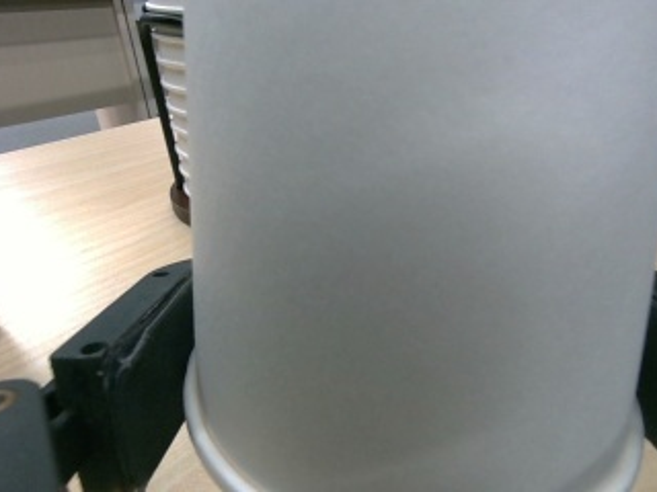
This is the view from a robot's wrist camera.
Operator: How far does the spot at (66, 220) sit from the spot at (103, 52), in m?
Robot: About 1.430 m.
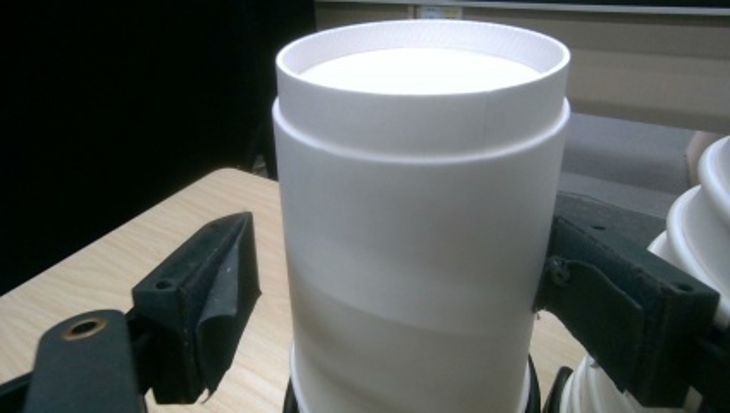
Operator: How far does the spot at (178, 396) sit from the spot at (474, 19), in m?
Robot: About 1.582 m.
